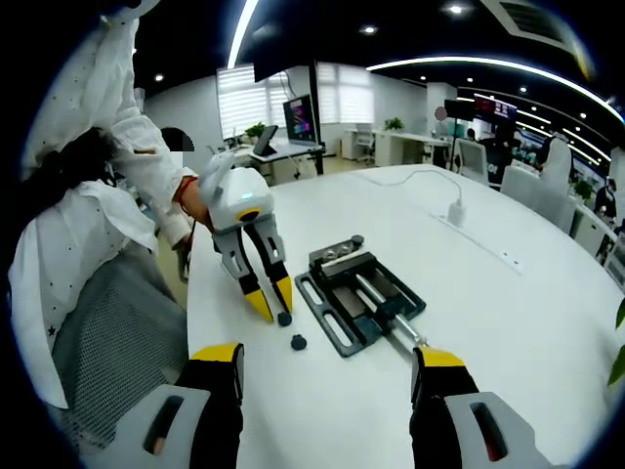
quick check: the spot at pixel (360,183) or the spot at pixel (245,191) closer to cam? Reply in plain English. The spot at pixel (245,191) is closer.
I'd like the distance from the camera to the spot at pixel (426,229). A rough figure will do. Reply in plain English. I'd say 42 cm.
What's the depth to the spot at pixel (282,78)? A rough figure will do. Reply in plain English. It's 332 cm away.
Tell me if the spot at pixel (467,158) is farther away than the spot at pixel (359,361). Yes
